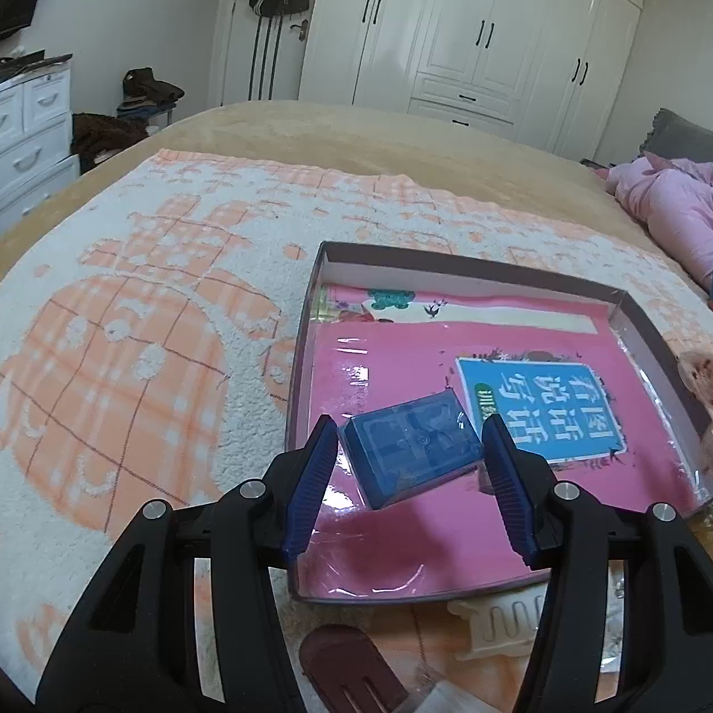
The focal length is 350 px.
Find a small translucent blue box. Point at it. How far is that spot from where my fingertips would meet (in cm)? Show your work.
Where the fingertips would meet: pixel (406, 430), depth ~ 13.1 cm
Small translucent blue box: pixel (414, 457), depth ~ 10.2 cm
Ahead = object depth - fingertip depth = 10.2 - 13.1 = -2.9 cm
Right of the fingertips ~ 0.2 cm
Down from the fingertips ~ 0.1 cm
Total distance = sqrt(ahead**2 + right**2 + down**2) = sqrt((-2.9)**2 + 0.2**2 + 0.1**2) = 2.9 cm
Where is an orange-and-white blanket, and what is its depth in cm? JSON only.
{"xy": [127, 348], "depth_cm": 17.2}
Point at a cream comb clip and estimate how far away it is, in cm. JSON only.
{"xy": [493, 623], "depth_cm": 9.3}
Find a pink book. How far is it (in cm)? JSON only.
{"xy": [409, 353], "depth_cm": 23.0}
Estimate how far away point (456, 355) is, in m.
0.238
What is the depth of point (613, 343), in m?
0.299
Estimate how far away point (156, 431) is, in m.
0.145
